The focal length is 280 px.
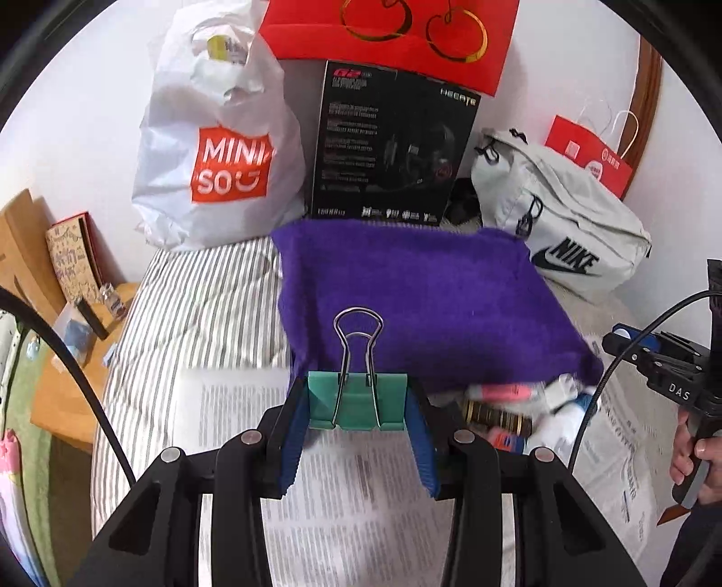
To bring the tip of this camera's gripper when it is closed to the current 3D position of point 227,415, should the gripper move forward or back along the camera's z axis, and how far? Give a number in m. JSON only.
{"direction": "forward", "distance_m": 0.063}

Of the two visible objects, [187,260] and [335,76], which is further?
[187,260]

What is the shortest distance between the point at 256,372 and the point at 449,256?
283 millimetres

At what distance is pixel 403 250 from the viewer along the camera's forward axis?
1.143ft

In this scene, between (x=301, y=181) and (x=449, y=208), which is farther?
(x=449, y=208)

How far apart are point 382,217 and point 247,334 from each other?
0.881 feet

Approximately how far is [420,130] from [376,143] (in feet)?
0.206

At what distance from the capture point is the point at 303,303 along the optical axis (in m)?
0.248

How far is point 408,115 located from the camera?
0.927ft

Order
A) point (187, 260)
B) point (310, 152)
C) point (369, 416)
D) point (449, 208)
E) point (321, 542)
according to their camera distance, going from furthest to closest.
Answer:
point (449, 208) > point (310, 152) > point (187, 260) > point (321, 542) > point (369, 416)

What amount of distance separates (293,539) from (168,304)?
263 mm

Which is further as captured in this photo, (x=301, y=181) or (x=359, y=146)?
(x=301, y=181)

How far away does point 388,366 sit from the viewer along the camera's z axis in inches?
9.60

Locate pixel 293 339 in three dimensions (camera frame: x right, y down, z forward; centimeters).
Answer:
(-4.9, 2.0, 20.9)

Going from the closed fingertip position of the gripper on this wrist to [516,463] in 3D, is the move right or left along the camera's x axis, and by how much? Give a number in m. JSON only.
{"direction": "right", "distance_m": 0.048}

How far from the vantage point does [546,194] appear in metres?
0.318

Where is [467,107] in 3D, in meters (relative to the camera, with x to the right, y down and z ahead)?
(0.149, -0.277, 0.273)

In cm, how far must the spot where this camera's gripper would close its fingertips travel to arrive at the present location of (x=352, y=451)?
9.5

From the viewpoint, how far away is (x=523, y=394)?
232mm

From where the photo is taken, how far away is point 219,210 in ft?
0.885

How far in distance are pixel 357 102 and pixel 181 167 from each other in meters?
0.217

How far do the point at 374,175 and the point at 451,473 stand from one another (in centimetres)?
36.8

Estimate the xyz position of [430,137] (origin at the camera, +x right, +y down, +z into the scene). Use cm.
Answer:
(9.9, -23.7, 30.9)

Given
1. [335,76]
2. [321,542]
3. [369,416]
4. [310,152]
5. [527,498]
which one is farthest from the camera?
[310,152]

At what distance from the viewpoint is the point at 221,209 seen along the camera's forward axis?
0.269 meters

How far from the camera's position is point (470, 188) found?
1.489 ft

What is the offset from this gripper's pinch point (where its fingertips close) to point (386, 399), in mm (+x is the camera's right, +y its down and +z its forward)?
(13, 1, -20)
